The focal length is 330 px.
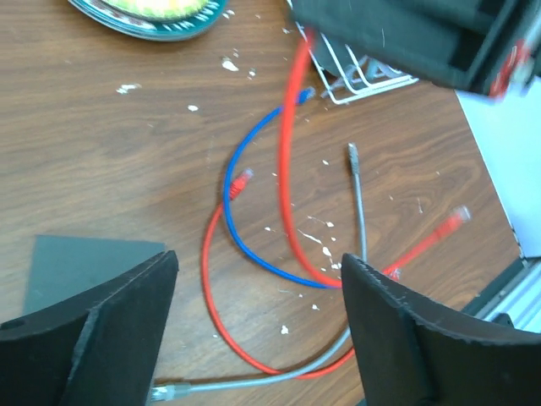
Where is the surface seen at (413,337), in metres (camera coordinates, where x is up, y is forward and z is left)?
(-0.029, 0.073, -0.031)

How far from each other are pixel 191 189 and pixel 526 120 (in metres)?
0.629

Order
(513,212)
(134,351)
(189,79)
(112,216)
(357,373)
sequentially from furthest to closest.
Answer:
(513,212) → (357,373) → (189,79) → (112,216) → (134,351)

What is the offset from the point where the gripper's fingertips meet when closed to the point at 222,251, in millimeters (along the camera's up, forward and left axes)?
(-25, 204, 49)

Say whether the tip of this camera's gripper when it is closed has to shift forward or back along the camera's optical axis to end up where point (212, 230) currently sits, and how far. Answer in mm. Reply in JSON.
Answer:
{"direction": "forward", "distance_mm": 197}

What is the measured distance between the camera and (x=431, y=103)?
588 mm

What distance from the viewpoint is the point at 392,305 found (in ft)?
0.283

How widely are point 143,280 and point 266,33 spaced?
16.54 inches

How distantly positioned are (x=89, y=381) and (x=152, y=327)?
0.133ft

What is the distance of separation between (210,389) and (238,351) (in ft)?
0.142

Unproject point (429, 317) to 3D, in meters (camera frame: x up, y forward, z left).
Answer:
(-0.026, 0.077, -0.036)

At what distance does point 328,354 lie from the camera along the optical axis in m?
0.381

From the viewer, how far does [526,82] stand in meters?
0.132

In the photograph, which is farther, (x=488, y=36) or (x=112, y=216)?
(x=112, y=216)

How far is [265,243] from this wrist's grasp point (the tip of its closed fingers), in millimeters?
230

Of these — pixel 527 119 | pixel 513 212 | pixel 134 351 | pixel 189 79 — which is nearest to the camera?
pixel 134 351

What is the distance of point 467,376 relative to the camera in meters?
0.053

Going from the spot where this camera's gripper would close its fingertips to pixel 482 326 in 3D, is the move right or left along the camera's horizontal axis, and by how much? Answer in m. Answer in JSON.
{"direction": "right", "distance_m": 0.053}

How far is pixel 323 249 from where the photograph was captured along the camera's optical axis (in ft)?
1.356

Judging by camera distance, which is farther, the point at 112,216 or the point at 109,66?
the point at 109,66

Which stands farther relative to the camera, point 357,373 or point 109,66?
point 357,373

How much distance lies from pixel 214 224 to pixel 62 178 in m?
0.145

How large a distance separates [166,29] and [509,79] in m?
0.330

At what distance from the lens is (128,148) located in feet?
1.078

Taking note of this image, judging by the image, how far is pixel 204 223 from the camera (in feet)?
1.146

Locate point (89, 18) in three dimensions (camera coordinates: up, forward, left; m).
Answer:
(0.193, 0.336, 0.193)

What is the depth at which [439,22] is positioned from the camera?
138 millimetres
